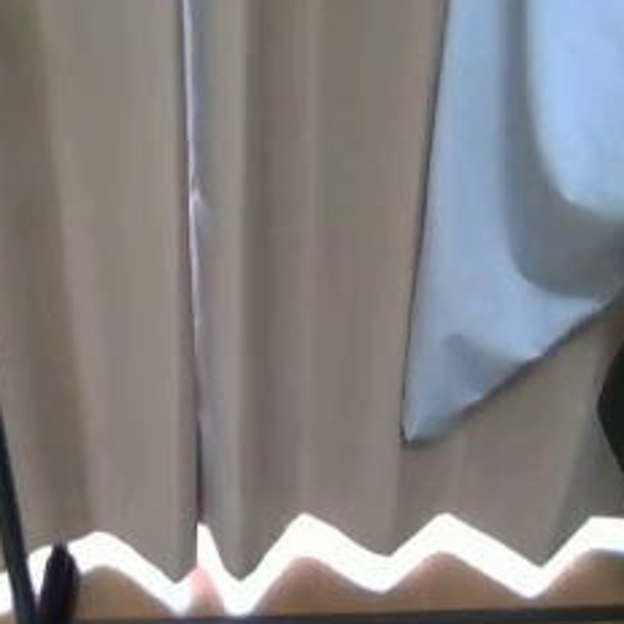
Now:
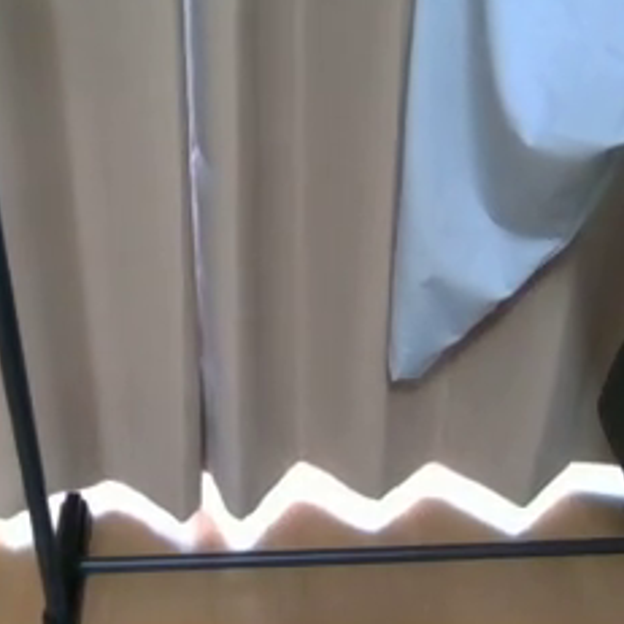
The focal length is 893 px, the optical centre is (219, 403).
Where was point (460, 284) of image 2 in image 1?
[484, 343]
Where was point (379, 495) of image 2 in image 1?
[389, 551]
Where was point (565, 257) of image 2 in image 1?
[601, 322]
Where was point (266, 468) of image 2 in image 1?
[267, 523]
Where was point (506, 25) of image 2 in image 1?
[547, 68]
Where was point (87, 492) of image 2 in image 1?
[75, 546]
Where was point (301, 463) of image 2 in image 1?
[304, 515]
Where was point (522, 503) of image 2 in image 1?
[540, 563]
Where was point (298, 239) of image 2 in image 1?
[307, 285]
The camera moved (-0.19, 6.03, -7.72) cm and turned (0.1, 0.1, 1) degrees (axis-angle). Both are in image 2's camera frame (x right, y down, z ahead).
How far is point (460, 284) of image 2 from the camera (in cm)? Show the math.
Match in image 1: (484, 343)
Lens distortion: small
Without the rotation = (484, 343) rotated by (-0.1, -0.1, -1) degrees = (481, 340)
Shift in y = 340 − 284 = 56 px
Pixels from centre = 340 − 403 = -63 px
Depth = (focal length × move down − pixels from centre × move ahead) ÷ shift = (893 × 6.03 − (-63) × (-7.72)) ÷ 56 = (5384.79 − 486.36) ÷ 56 = 4898.43 ÷ 56 = 87.5 cm
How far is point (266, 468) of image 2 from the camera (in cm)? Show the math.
Match in image 1: (267, 523)
Lens distortion: small
Without the rotation = (267, 523) rotated by (-0.1, -0.1, -1) degrees = (268, 524)
Shift in y = 524 − 468 = 56 px
Pixels from centre = 524 − 403 = 121 px
Depth = (focal length × move down − pixels from centre × move ahead) ÷ shift = (893 × 6.03 − 121 × (-7.72)) ÷ 56 = (5384.79 − (-934.12)) ÷ 56 = 6318.91 ÷ 56 = 112.8 cm
